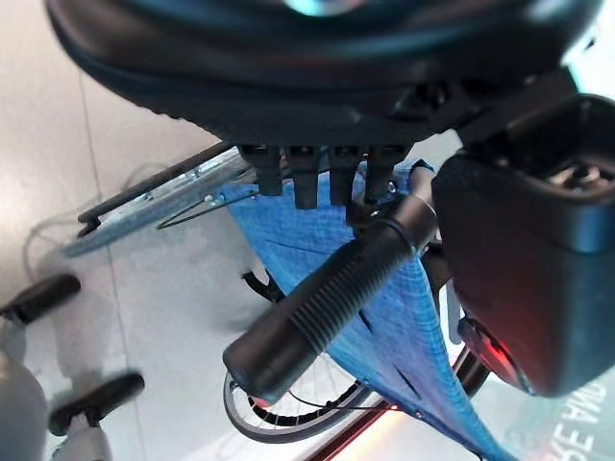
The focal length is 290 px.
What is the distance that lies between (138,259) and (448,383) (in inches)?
26.99

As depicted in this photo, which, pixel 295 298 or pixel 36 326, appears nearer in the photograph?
pixel 295 298

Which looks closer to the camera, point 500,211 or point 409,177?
point 500,211

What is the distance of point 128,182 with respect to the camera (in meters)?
0.650

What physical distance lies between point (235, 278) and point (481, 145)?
83.5 cm

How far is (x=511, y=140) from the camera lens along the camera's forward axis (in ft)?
0.187

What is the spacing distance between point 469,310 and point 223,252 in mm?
789

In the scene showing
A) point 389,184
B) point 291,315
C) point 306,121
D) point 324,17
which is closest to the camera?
point 324,17

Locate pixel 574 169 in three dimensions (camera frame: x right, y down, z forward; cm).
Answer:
(4.6, -1.3, 5.4)

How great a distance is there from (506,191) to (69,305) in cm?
79.3

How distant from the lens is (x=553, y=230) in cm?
5.4

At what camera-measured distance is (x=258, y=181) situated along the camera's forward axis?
0.127 metres

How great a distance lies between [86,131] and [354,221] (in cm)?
72.0

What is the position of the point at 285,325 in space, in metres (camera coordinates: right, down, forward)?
(-0.012, 0.026, 0.088)

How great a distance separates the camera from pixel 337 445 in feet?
3.473

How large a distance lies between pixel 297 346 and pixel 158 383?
0.805m

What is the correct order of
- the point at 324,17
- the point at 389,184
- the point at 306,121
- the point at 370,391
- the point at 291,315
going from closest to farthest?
the point at 324,17 → the point at 306,121 → the point at 291,315 → the point at 389,184 → the point at 370,391

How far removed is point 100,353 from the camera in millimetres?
633

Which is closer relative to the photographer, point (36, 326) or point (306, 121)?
point (306, 121)

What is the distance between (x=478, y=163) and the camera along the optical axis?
0.064 m

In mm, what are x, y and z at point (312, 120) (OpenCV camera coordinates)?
(-2, -25, 60)

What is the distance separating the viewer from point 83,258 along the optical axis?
23.97 inches

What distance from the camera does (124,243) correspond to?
65.6cm
